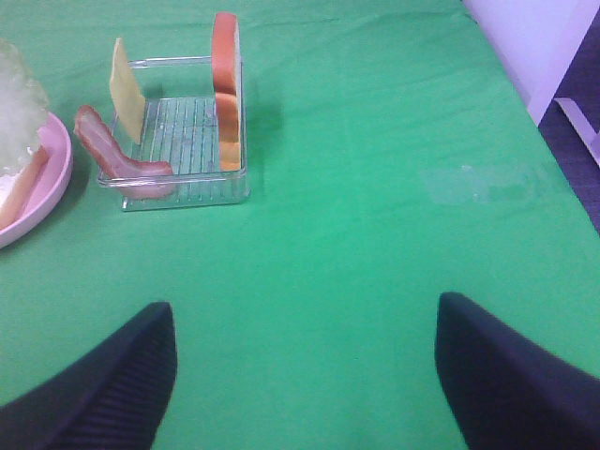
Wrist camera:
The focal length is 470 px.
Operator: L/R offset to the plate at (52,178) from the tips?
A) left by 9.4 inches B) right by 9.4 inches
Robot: A
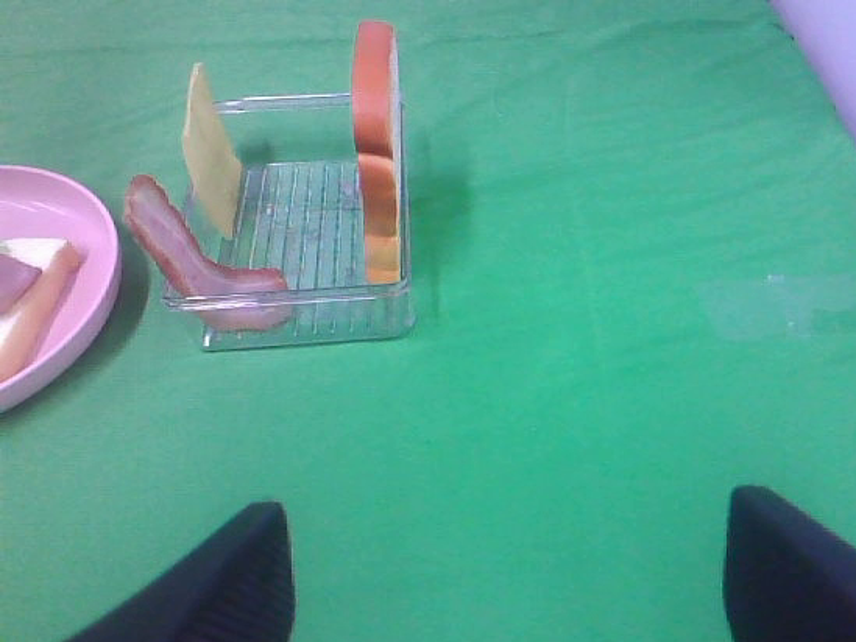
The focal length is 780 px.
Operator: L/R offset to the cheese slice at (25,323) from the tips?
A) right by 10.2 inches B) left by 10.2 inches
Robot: B
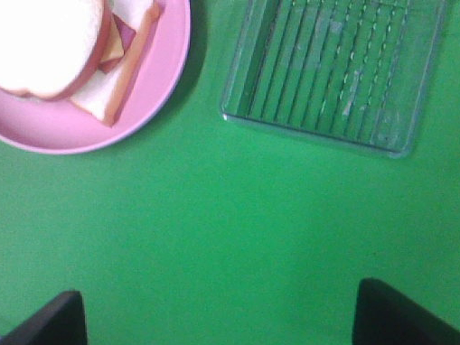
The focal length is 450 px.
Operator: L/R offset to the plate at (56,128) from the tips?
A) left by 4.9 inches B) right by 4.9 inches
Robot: A
